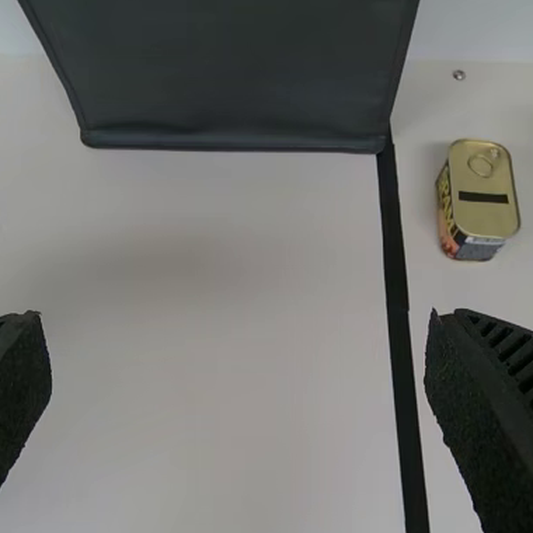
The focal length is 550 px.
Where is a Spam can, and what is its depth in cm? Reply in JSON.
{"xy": [474, 185], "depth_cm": 47.5}
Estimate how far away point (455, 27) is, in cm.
57.0
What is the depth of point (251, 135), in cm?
53.1
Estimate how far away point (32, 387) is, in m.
0.106
